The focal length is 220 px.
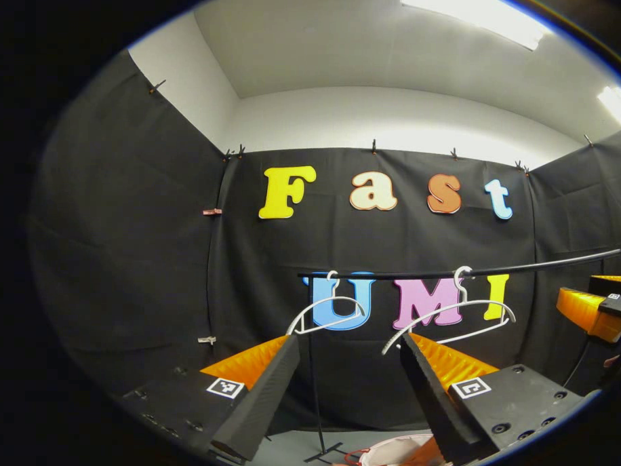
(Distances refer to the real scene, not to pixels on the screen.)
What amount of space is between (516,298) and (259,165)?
5.720 ft

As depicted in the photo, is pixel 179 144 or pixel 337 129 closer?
pixel 179 144

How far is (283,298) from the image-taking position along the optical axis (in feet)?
3.196

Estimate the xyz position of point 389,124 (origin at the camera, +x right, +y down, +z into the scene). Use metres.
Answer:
(0.683, -1.159, 1.684)

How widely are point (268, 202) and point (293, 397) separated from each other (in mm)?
1184

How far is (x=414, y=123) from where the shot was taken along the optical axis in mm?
1638

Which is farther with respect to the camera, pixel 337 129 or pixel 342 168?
pixel 337 129

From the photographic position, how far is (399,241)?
98.1cm

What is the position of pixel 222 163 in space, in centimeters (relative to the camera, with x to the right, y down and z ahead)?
(-53.9, -46.2, 115.4)

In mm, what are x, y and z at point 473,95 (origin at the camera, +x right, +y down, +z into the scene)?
(1811, -1925, 1512)

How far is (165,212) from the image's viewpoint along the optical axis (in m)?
0.741

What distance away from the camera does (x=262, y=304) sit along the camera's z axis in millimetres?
965

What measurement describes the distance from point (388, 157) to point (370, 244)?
58.8 centimetres

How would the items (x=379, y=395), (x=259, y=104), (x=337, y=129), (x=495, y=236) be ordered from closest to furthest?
(x=379, y=395) < (x=495, y=236) < (x=337, y=129) < (x=259, y=104)

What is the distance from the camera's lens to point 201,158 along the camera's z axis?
3.159 ft

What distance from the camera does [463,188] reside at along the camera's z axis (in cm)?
97.4

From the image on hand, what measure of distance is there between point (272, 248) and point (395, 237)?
0.600 metres

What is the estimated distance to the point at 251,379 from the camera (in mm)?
90

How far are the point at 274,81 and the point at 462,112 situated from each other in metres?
2.162

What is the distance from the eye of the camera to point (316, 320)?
92.1 cm

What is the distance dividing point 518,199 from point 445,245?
692 mm

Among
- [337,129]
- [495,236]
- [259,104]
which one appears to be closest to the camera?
[495,236]
